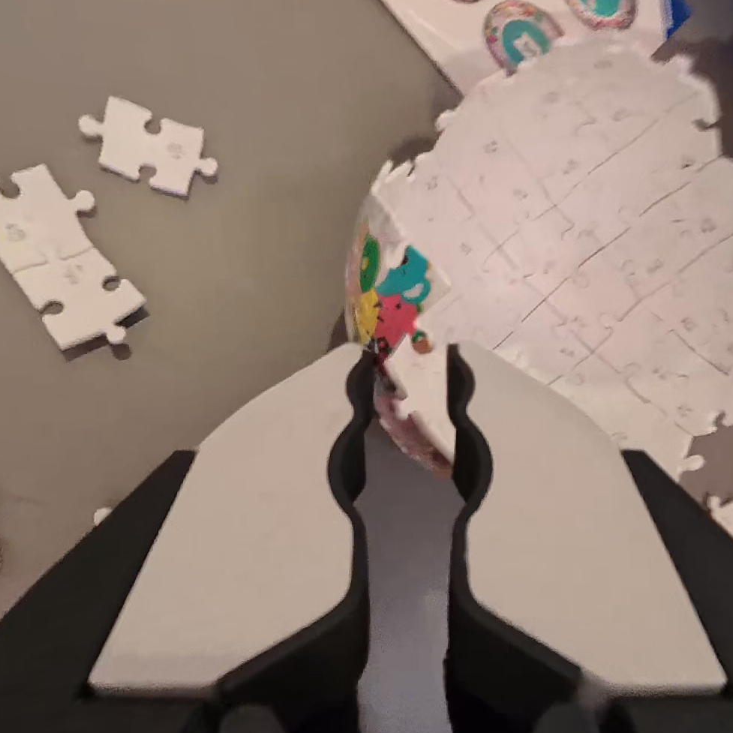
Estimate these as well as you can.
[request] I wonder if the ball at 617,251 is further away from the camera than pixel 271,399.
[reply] Yes.
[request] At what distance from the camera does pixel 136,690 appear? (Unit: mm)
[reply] It's about 63 millimeters away.
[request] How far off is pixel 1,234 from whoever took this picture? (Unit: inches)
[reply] I'd say 7.7 inches.
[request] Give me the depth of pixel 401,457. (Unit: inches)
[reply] That's 8.6 inches.
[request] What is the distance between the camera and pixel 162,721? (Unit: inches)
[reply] I'd estimate 2.3 inches.
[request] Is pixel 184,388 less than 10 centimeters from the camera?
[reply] No.
